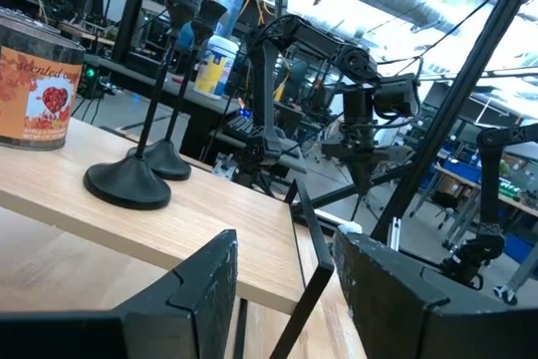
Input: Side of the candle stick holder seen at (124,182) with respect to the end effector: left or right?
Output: left
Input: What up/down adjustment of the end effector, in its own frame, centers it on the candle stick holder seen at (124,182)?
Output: 30 mm down.
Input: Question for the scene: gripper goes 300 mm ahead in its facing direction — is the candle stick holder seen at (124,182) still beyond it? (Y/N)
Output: N.
